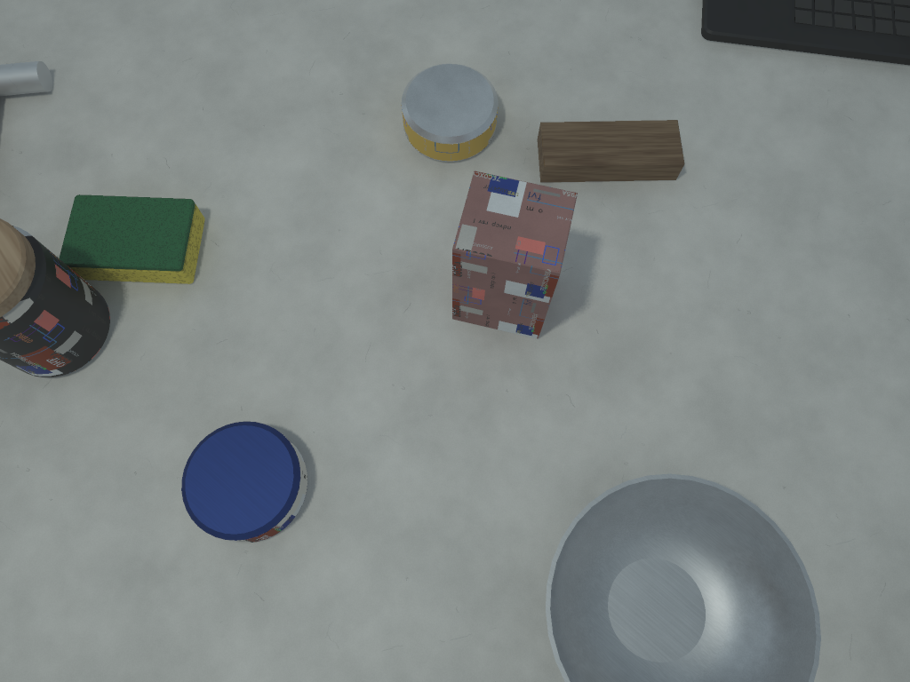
Distance from camera to the block at (610, 151): does it exceed 1000 mm? (yes/no)
No.
Tell me the distance from the camera to the box at (509, 253).
456 mm.
From where this photo was taken, how far away is the bowl at (680, 590)?
502 mm.
Estimate, in the real 3D scene, the distance from the sponge at (133, 239) to the point at (87, 253).
37 mm.
How far into the scene is the point at (532, 255), counting from the camera?
456 mm.
I'm trying to figure out how much farther back the point at (466, 94) is than the point at (811, 523). Any idea?
88 mm.
Depth to the point at (457, 463), please.
536 mm.
